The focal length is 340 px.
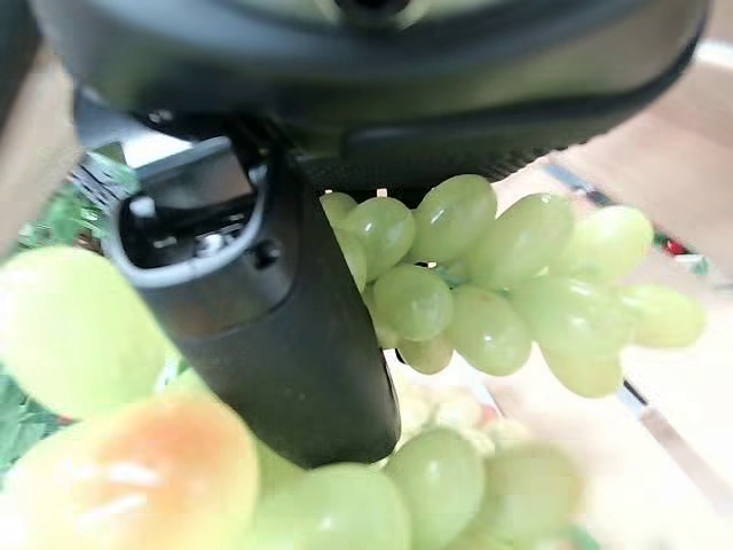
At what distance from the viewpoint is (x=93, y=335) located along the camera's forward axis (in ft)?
0.212

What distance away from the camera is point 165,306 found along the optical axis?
0.052 m

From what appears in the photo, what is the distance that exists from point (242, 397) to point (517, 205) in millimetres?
83

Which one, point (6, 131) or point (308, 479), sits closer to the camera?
point (308, 479)

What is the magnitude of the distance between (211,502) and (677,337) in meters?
0.119

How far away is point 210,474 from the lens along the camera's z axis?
0.183 feet

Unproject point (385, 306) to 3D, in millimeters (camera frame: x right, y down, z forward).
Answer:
(5, 6, 90)

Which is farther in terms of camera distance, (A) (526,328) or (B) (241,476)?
(A) (526,328)

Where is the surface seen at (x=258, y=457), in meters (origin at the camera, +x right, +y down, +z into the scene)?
(-0.022, 0.036, 0.070)

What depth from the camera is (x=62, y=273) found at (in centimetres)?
6.2

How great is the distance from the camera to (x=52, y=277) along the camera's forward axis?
61 millimetres

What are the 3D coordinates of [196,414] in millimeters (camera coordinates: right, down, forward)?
(-31, 24, 62)

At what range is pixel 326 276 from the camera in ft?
0.203

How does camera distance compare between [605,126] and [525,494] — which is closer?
[605,126]

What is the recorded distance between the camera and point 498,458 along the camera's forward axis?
0.085 metres

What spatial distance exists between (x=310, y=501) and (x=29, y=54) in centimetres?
12.7

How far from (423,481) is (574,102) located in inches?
2.99

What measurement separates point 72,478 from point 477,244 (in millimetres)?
97

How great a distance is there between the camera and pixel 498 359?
0.091m

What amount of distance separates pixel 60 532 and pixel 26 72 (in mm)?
110

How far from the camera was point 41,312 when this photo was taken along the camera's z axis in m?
0.060
